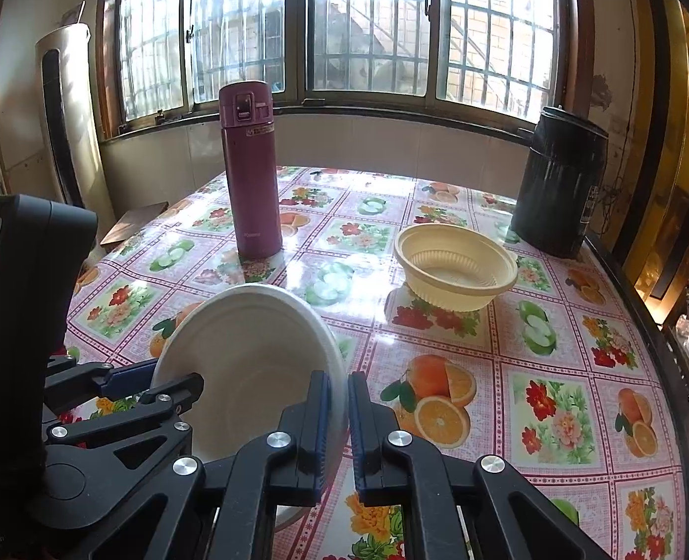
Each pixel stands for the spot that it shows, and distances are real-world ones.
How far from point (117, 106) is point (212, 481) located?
7.569 ft

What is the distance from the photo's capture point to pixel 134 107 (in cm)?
143.7

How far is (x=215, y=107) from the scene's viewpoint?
4.461 ft

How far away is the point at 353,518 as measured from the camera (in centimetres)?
15.2

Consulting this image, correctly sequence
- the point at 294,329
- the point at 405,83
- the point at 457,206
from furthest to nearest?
the point at 405,83 → the point at 457,206 → the point at 294,329

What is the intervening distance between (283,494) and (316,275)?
30.9 cm

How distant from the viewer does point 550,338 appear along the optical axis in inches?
11.33

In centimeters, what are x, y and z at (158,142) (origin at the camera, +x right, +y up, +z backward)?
(-105.9, 81.9, -139.7)

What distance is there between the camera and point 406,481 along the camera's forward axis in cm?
6.4

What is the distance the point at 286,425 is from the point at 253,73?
1723 mm

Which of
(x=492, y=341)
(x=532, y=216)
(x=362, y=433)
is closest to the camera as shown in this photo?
(x=362, y=433)

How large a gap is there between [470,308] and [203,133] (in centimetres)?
156.7

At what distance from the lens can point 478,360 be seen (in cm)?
26.4

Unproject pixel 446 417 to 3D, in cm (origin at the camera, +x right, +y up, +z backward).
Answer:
(8.2, -10.8, -21.7)

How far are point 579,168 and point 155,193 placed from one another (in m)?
2.025

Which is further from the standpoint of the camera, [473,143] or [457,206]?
[473,143]

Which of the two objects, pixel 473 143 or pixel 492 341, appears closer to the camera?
pixel 492 341

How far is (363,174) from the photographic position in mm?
665

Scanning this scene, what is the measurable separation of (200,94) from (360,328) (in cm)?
176.5

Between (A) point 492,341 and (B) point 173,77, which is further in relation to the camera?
(B) point 173,77

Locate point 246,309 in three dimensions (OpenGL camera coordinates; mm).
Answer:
(-55, -16, -166)

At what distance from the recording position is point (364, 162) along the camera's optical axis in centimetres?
127.0

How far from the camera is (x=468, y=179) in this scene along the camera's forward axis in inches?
46.79
